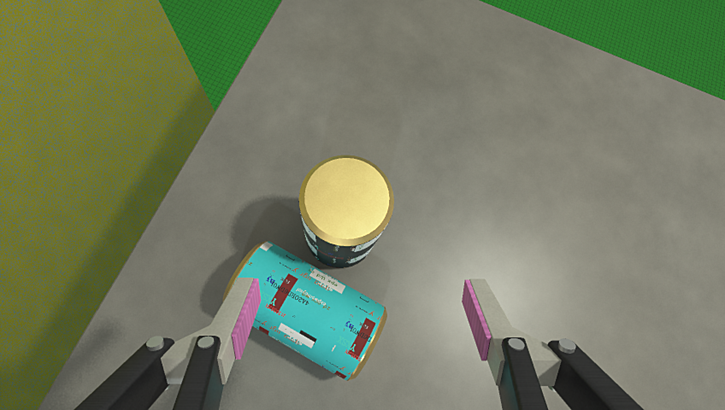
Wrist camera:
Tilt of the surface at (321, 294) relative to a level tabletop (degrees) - 27 degrees
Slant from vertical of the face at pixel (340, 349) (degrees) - 65 degrees
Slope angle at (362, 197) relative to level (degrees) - 0 degrees
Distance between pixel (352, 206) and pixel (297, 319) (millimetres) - 100 millimetres
